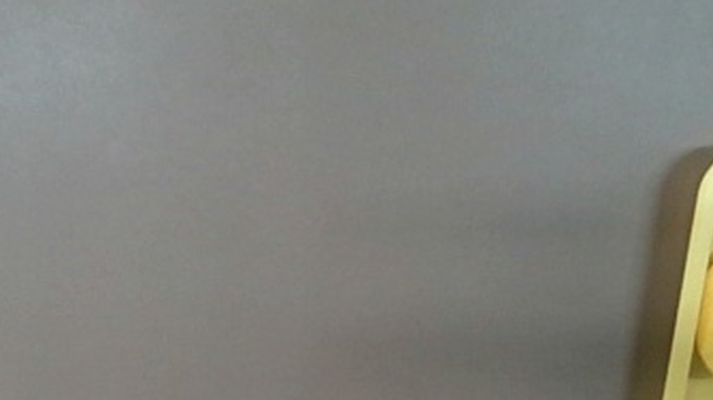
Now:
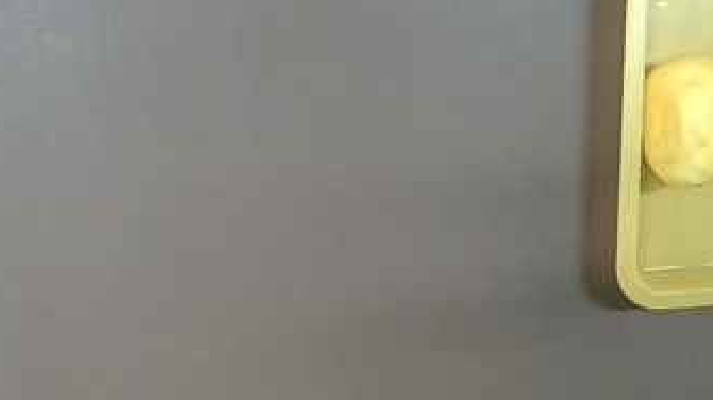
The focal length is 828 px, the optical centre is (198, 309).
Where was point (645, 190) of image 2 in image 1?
[693, 377]
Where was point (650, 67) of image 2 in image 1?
out of view
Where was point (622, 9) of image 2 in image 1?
[694, 197]
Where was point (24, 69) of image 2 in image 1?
[85, 173]
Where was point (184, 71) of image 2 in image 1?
[243, 197]
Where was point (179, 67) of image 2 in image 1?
[240, 193]
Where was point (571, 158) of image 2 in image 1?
[621, 335]
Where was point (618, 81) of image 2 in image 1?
[678, 267]
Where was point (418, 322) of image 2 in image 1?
out of view
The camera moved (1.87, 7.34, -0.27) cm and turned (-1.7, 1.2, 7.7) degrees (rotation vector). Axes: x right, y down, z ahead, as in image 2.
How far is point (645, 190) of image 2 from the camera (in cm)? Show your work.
In image 1: (693, 377)
Lens distortion: small
Corrected for the turn = (693, 377) rotated by (1.7, -1.2, -7.7) degrees = (672, 287)
Shift in y = 287 - 190 = 97 px
Pixels from centre = 287 - 309 = -22 px
Depth = (focal length · move down - pixels from centre · move ahead) / shift = (828 · 7.34 - (-22) · (-0.27)) / 97 = (6077.52 - 5.94) / 97 = 6071.58 / 97 = 62.6 cm
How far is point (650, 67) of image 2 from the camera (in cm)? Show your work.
In image 1: out of view, so can't triangulate
Estimated depth ≈ 60.0 cm
